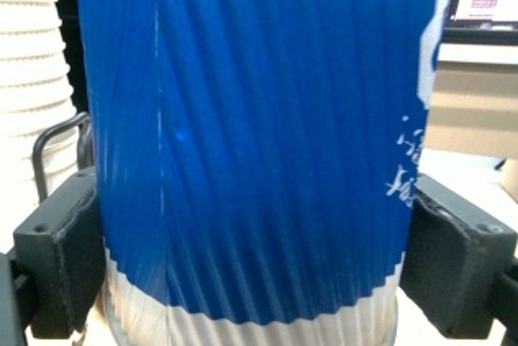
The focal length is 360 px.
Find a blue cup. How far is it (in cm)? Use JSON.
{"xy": [254, 151], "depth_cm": 5.1}
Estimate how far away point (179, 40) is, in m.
0.046
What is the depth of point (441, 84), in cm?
134.8
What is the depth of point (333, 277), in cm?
6.0
